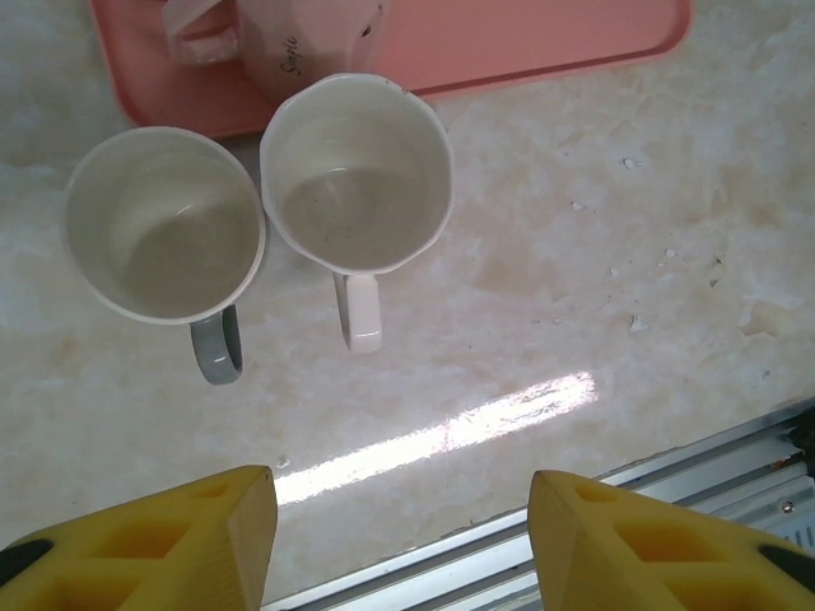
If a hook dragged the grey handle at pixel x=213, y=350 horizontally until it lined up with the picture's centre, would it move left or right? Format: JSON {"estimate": "right"}
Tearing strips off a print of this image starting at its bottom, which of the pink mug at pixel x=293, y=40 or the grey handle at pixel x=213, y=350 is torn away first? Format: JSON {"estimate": "the grey handle"}
